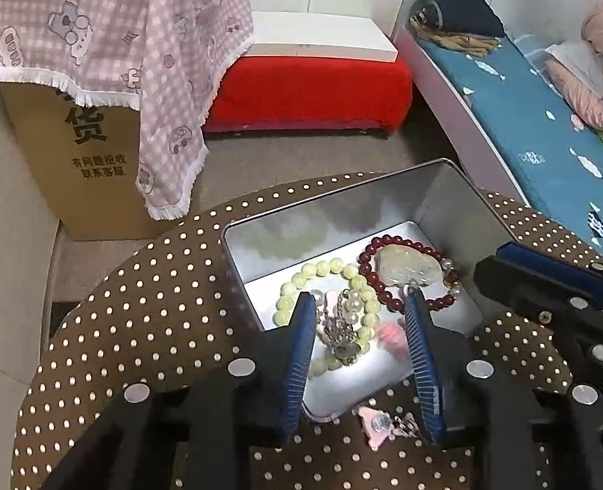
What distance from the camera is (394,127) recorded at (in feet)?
4.393

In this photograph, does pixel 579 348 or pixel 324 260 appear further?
pixel 324 260

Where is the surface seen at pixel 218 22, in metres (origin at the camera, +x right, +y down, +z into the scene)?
(-0.256, -0.598, 0.820)

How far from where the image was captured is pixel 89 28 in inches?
17.20

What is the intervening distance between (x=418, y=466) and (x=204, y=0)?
2.832ft

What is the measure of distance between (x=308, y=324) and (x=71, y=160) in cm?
88.9

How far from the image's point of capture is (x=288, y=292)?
0.691ft

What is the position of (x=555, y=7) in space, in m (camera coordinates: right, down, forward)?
(1.207, -1.172, 1.114)

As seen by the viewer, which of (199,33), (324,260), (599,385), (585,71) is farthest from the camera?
(585,71)

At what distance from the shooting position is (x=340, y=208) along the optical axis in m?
0.192

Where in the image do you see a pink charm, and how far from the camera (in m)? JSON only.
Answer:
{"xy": [375, 422], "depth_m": 0.174}

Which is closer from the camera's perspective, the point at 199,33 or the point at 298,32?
the point at 199,33

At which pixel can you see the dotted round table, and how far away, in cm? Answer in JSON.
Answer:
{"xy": [144, 305], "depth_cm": 20.4}

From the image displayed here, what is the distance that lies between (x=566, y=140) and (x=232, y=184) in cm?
113.9

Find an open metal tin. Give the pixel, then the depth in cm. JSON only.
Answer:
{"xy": [442, 196], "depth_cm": 21.8}

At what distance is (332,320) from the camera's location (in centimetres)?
20.5

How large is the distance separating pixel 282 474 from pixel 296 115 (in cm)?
119.4

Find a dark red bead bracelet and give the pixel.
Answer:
[380, 242]

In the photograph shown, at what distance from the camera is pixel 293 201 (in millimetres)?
258

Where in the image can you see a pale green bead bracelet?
(304, 273)

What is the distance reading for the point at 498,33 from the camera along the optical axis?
1021 millimetres

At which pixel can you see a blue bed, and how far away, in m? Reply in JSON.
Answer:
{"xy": [562, 149], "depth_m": 0.845}

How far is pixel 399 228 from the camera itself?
0.252 metres
